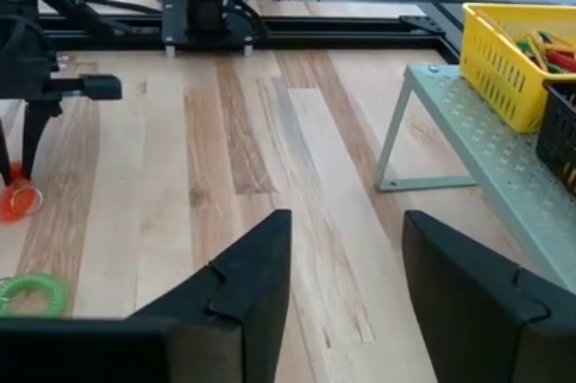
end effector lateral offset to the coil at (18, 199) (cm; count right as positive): -26.5
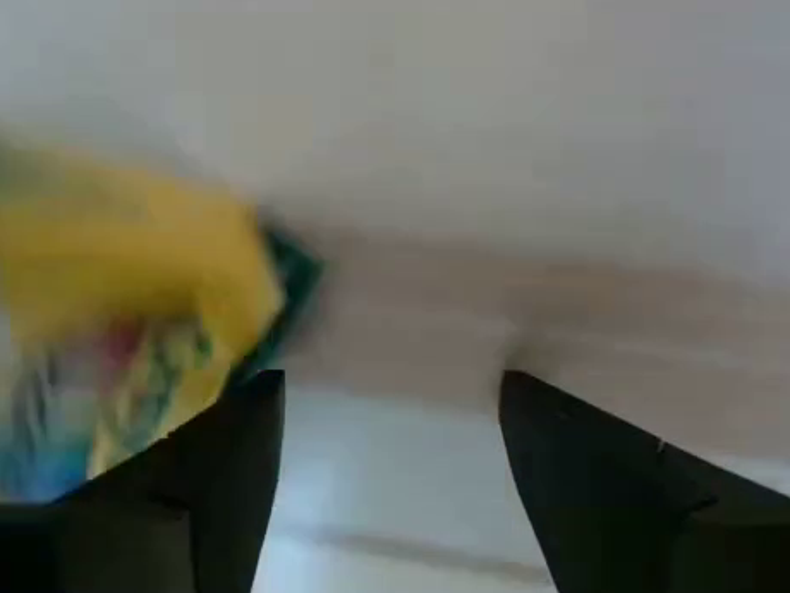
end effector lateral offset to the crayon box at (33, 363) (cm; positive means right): -8.0
